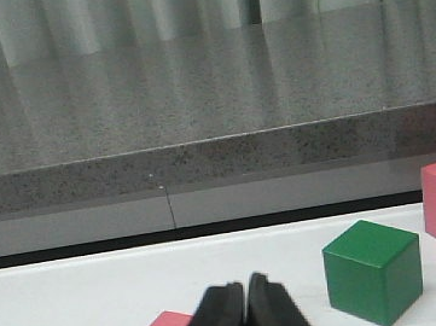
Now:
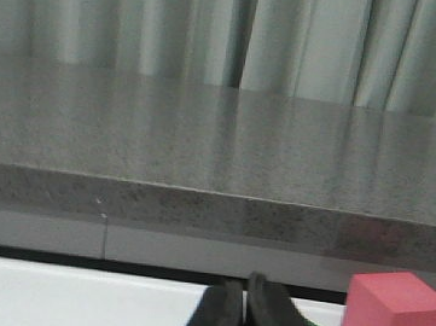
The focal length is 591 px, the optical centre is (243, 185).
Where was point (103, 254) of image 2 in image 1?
[175, 223]
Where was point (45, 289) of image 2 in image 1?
[130, 270]
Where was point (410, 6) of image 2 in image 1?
out of view
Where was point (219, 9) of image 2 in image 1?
out of view
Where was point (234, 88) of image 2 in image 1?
[257, 24]
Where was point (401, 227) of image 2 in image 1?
out of view
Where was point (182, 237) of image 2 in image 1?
[242, 184]
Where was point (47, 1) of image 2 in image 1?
[53, 2]
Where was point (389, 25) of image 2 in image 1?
out of view
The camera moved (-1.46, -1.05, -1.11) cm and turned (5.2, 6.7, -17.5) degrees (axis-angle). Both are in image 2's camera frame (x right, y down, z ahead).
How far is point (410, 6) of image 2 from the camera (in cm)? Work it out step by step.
In image 1: out of view, so can't triangulate
Depth ≈ 112.3 cm
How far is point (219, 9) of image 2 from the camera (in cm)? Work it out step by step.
In image 1: out of view, so can't triangulate
Depth ≈ 112.9 cm
